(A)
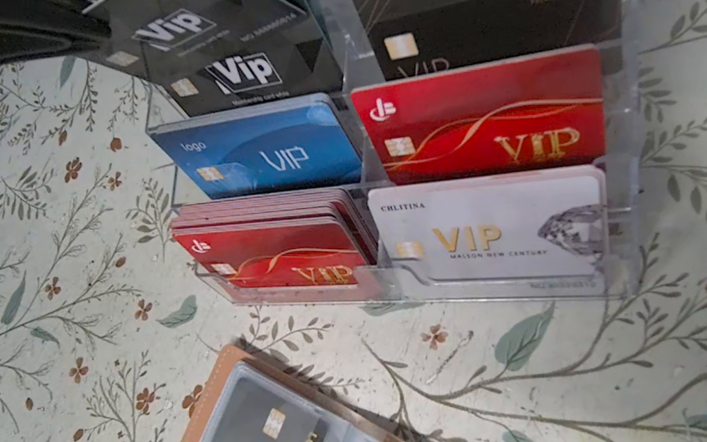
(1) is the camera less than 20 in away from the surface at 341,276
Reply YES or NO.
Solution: YES.
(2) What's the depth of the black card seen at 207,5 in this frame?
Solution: 8.2 in.
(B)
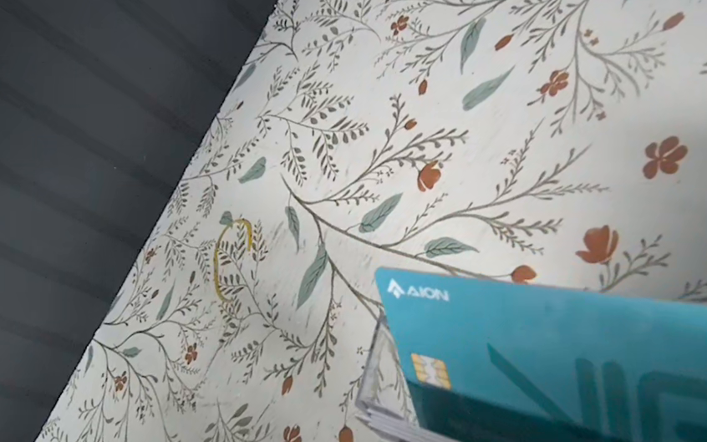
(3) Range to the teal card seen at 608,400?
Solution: 4.0 in.
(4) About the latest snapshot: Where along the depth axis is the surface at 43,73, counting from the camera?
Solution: 19.6 in.
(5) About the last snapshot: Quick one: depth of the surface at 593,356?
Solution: 3.9 in.
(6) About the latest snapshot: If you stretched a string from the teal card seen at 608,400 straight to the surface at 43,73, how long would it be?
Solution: 20.4 in.
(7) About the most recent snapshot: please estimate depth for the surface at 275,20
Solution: 20.6 in.
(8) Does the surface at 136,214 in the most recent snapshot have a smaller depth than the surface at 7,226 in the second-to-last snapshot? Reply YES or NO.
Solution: NO.
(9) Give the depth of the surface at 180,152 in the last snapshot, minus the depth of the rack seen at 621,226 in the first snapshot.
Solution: 13.9 in.
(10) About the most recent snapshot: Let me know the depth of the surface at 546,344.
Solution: 4.2 in.
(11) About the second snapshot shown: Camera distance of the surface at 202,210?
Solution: 18.3 in.
